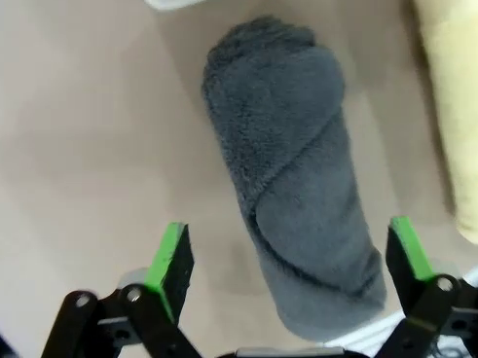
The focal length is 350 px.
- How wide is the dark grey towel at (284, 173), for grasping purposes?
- Best guess: 6.7 centimeters.
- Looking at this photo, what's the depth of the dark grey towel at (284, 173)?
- Roughly 17.6 centimeters.
